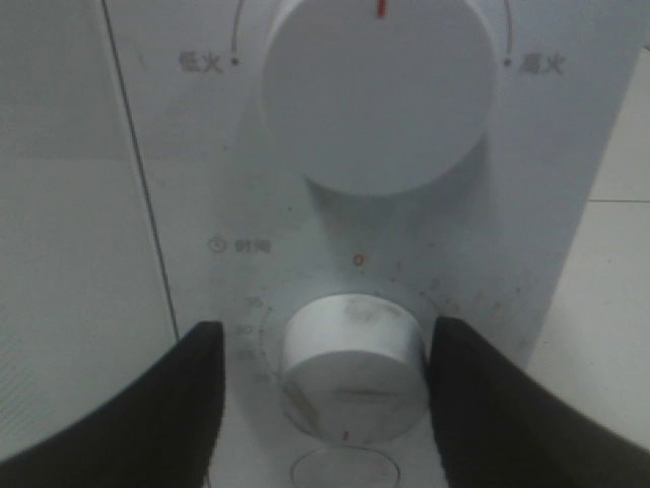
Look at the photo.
[request] How far back from the lens is the surface at column 29, row 370?
[reply] 15cm
[request] Let me know whether the surface at column 212, row 81 is farther from the camera than 6cm.
[reply] Yes
[request] hey which is further back, the surface at column 202, row 121 or the surface at column 371, row 58
[reply] The surface at column 202, row 121
[request] Is the surface at column 310, row 304 set back farther from the camera than the surface at column 178, row 447?
[reply] Yes
[request] Tell me how far into the scene the surface at column 466, row 55 sits, measured from the camera.
[reply] 7cm
